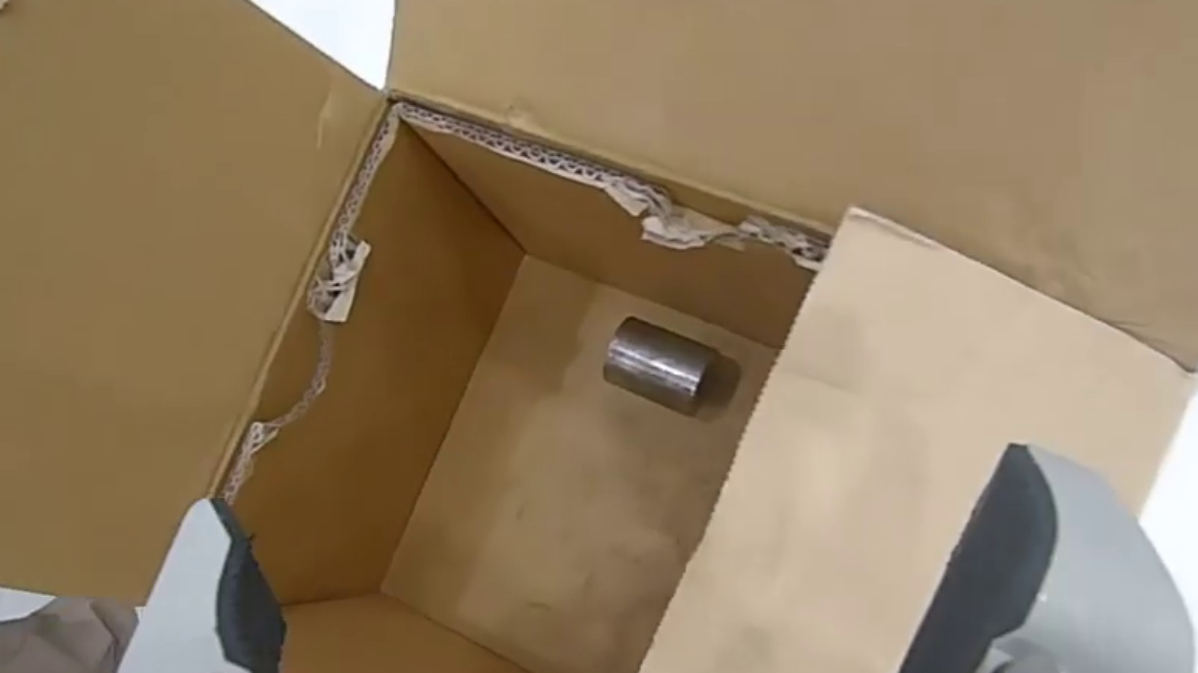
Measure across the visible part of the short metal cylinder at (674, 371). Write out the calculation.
Physical span ~ 7.3 cm
Edge pixels: (608, 344), (731, 395)
Span in the image = sqrt((731 - 608)**2 + (395 - 344)**2) = 133 px
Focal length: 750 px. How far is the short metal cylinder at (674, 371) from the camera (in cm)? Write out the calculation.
Distance from the camera = focal length * physical span / span in the image = 750 * 7.3 / 133 = 41.2 cm
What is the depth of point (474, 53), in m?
0.273
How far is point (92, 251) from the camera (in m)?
0.253
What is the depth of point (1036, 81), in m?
0.201
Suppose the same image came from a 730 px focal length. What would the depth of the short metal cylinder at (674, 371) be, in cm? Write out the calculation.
Distance from the camera = focal length * physical span / span in the image = 730 * 7.3 / 133 = 40.1 cm
